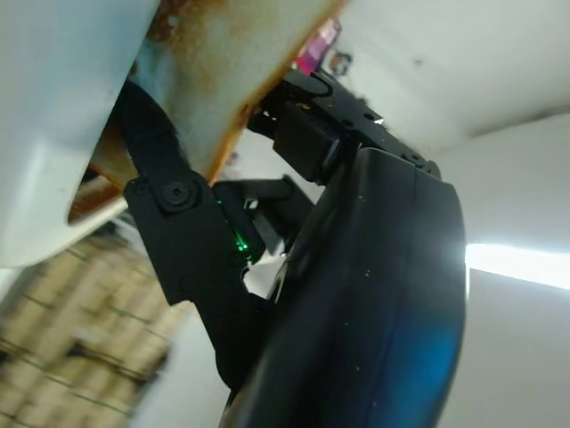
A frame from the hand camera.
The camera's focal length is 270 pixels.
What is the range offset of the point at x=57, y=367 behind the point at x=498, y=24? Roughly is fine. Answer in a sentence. Subtracting the depth of the point at x=498, y=24 from that of the point at x=57, y=367 gives 1 foot.
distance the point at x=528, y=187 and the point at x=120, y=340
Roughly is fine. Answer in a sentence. Measured point to point, the point at x=528, y=187 and the point at x=120, y=340 are 11 feet apart.
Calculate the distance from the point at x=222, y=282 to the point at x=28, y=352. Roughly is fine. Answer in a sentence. The Euclidean distance from the point at x=222, y=282 to the point at x=28, y=352 measures 9 feet.
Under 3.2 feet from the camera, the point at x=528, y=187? nope
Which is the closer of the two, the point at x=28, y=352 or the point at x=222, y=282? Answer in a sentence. Comparing the point at x=28, y=352 with the point at x=222, y=282, the nearer to the camera is the point at x=222, y=282.
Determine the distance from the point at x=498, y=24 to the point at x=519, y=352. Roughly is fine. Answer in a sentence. A string stretched from the point at x=498, y=24 to the point at x=519, y=352 would measure 7 feet.
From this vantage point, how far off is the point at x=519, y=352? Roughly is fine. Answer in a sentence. Seen from the camera, the point at x=519, y=352 lies at a depth of 4 feet.
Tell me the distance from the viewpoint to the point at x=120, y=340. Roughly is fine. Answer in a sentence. In camera coordinates, the point at x=120, y=340 has a depth of 7 feet.
